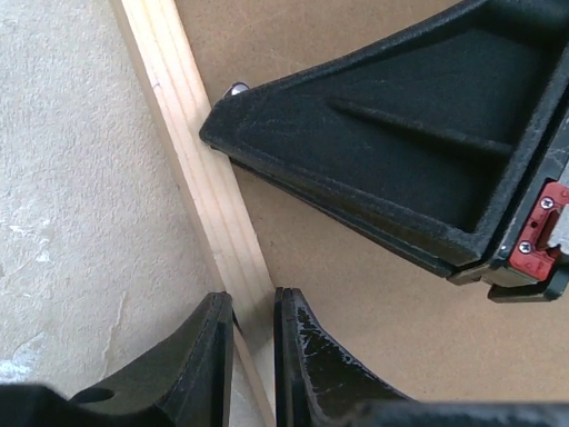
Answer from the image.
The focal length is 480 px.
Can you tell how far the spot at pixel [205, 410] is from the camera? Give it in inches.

3.0 in.

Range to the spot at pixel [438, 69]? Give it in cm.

Around 11.9 cm.

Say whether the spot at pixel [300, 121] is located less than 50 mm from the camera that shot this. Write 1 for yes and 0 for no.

0

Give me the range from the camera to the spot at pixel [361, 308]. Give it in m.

About 0.178 m.

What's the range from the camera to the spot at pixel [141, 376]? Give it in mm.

That's 80 mm.

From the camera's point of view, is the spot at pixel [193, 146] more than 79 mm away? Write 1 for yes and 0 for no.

1

